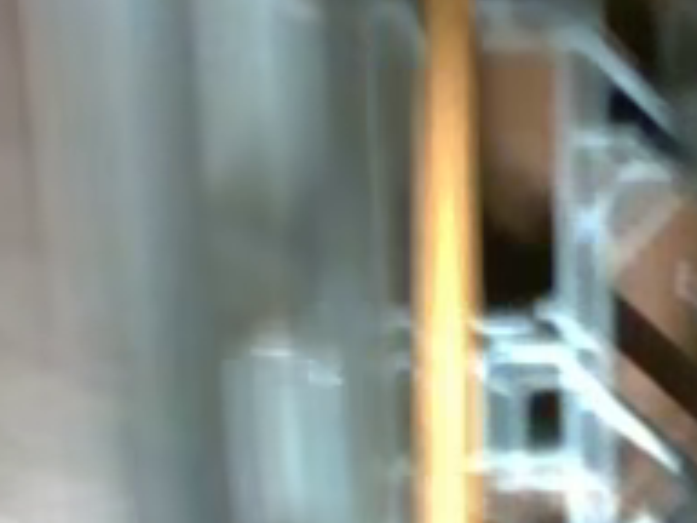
In three-dimensional space, how far apart are the point at 531,394 and the point at 597,288?
[A] 2 centimeters
[B] 3 centimeters
Answer: [A]
So how far away from us is the point at 510,19 in this picture?
[A] 26 centimeters
[B] 12 centimeters
[C] 18 centimeters
[D] 37 centimeters
Answer: [C]
For this image, determine the depth of the point at 633,415.
[A] 18 centimeters
[B] 8 centimeters
Answer: [A]
